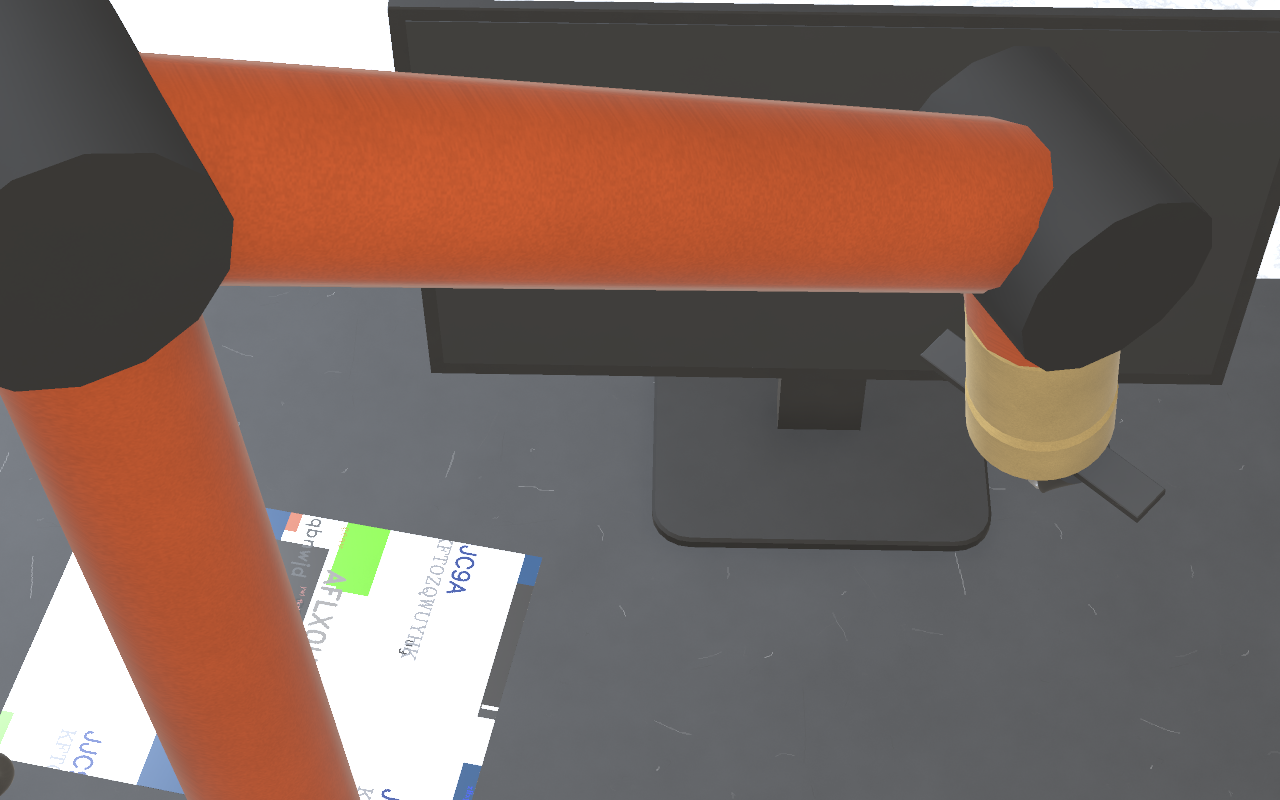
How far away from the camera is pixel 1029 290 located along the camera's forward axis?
34.16 inches

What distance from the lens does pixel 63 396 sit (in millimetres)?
693

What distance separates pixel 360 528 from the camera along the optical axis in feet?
4.833

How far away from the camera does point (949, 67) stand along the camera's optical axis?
1.233 metres

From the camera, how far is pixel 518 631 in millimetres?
1425

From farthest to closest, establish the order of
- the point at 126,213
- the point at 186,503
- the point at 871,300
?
the point at 871,300 → the point at 186,503 → the point at 126,213

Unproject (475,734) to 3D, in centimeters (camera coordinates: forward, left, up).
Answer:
(138.0, 10.0, -20.3)

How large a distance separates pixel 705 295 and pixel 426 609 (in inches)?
10.52

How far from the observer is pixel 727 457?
1.495m

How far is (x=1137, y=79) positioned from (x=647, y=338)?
0.352 m

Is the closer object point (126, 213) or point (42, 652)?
point (126, 213)

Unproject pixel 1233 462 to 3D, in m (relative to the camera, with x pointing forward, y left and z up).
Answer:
(1.504, -0.393, -0.041)

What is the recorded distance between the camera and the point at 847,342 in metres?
1.421

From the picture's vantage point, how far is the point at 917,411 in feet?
4.982

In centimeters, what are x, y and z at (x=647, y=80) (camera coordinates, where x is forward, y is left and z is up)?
(124.6, -0.4, 17.5)

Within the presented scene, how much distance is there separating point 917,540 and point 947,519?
2.6 centimetres

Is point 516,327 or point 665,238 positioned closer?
point 665,238

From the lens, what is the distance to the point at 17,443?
4.975ft

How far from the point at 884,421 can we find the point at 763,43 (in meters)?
0.370

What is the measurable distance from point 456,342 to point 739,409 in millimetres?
208

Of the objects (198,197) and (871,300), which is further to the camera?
(871,300)

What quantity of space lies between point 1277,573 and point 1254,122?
332mm

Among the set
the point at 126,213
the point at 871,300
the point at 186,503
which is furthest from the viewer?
the point at 871,300
